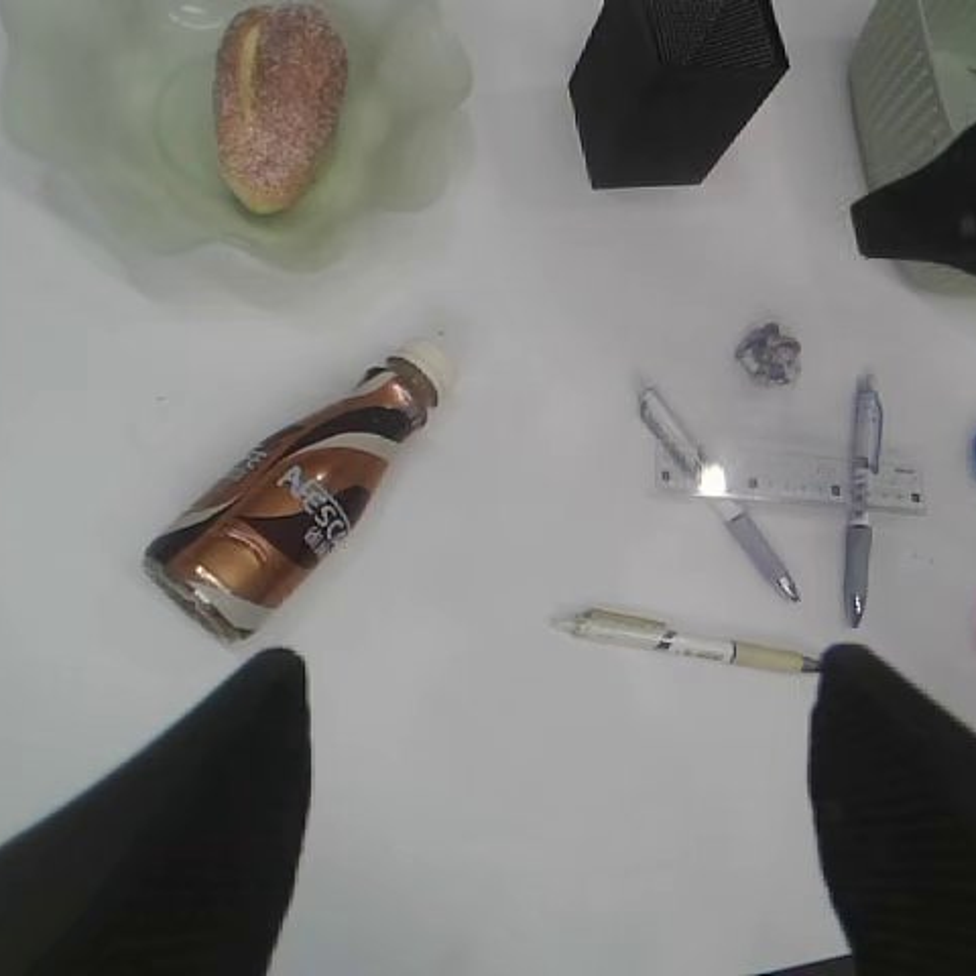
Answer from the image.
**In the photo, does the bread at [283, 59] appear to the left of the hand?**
Yes

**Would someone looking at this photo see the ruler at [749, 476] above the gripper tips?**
Yes.

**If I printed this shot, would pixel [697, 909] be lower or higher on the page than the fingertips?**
Pixel [697, 909] is lower in the shot.

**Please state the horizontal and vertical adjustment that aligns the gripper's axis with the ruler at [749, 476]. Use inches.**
Move 4.2 inches right and 5.3 inches down.

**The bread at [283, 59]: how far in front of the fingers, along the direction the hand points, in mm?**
410 millimeters.

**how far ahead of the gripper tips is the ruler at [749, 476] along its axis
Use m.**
About 0.406 meters along the axis.

